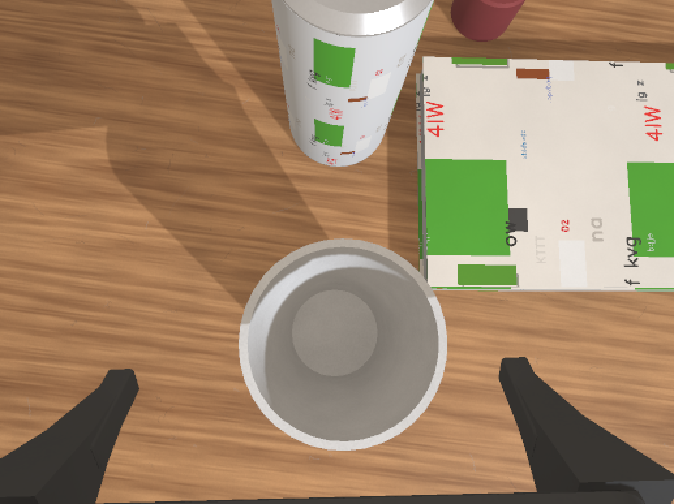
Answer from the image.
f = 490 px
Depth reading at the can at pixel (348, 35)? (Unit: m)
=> 0.141 meters
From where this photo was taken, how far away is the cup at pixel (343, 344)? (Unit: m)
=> 0.253 meters
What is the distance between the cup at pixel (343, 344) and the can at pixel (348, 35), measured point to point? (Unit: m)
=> 0.158 meters
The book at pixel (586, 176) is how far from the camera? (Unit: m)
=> 0.254 meters
